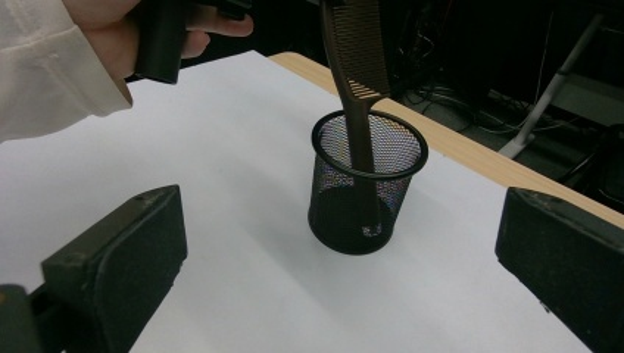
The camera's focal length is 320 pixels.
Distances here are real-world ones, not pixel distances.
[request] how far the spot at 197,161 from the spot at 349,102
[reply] Somewhere around 20.4 cm.
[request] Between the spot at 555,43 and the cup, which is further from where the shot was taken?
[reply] It would be the spot at 555,43.
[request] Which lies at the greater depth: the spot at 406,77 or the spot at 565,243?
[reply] The more distant is the spot at 406,77.
